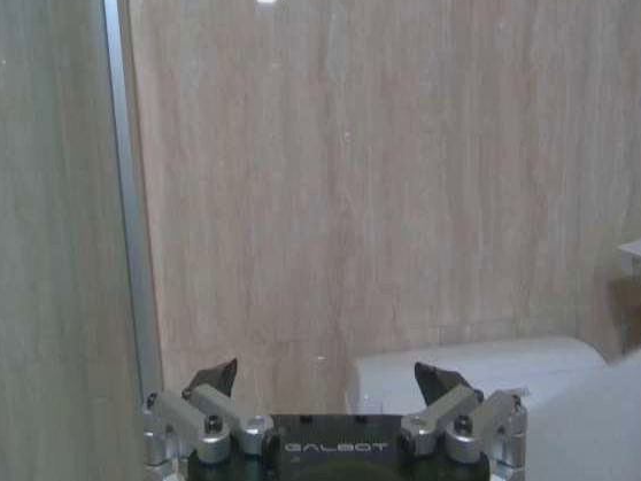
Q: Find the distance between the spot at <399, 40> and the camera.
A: 28.2in
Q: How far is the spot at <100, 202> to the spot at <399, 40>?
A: 23.7in
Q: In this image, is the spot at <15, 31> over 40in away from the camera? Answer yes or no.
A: no
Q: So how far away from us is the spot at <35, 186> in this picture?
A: 27.3in
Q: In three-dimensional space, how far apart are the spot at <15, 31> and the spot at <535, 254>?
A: 41.9in
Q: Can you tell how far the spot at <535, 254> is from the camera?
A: 30.6in
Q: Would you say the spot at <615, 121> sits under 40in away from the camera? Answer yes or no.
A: yes
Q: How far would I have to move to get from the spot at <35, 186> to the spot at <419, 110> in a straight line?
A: 29.4in
